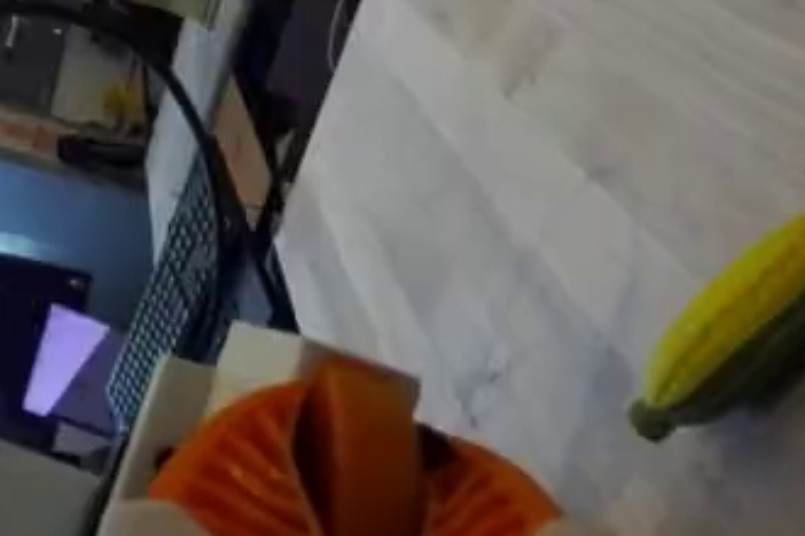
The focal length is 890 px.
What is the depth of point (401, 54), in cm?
65.8
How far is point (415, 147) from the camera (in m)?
0.599
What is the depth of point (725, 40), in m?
0.337
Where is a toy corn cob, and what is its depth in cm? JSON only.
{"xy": [757, 317], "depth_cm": 26.4}
